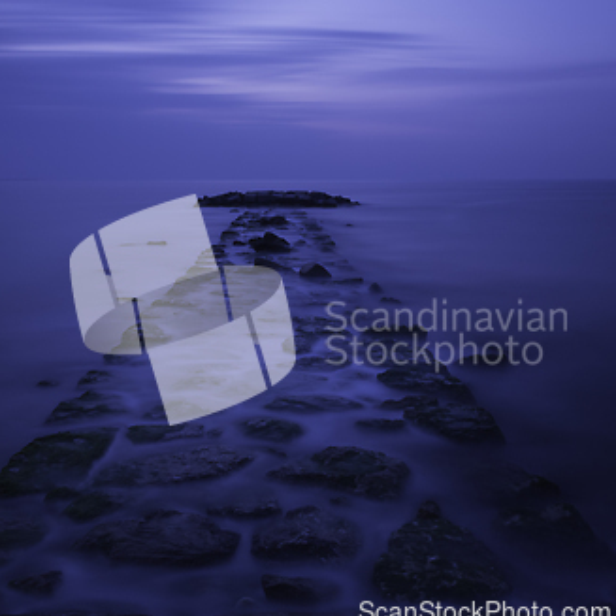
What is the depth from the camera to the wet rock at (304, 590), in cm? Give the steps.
Edge pixels: (261, 584), (338, 591)
Physical span across the view ≈ 26.8 cm
Span in the image = √((338 - 261)² + (591 - 584)²) = 77 px
Focal length ≈ 590 px
Distance from the camera = focal length · physical span / span in the image = 590 · 26.8 / 77 = 205.4 cm
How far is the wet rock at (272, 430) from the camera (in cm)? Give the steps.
Edge pixels: (241, 423), (302, 433)
Physical span across the view ≈ 34.8 cm
Span in the image = √((302 - 241)² + (433 - 423)²) = 62 px
Distance from the camera = focal length · physical span / span in the image = 590 · 34.8 / 62 = 331.2 cm
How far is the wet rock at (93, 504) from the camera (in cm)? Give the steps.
Edge pixels: (66, 515), (119, 495)
Physical span across the view ≈ 24.3 cm
Span in the image = √((119 - 66)² + (515 - 495)²) = 57 px
Distance from the camera = focal length · physical span / span in the image = 590 · 24.3 / 57 = 251.5 cm
